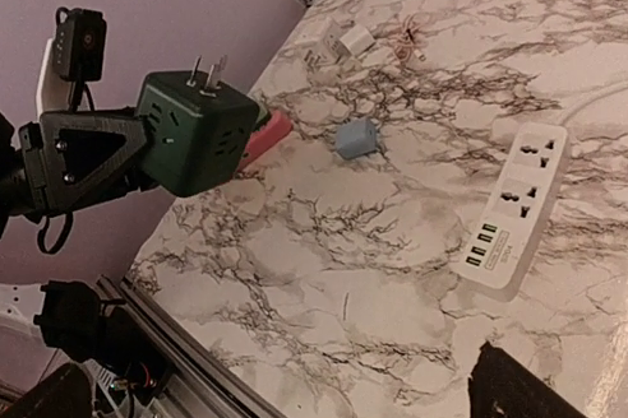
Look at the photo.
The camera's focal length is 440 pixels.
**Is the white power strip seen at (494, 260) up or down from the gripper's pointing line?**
It's down.

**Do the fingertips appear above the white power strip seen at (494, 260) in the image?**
No.

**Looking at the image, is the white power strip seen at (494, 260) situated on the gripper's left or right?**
I'm going with right.

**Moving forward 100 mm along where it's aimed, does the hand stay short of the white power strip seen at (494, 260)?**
Yes

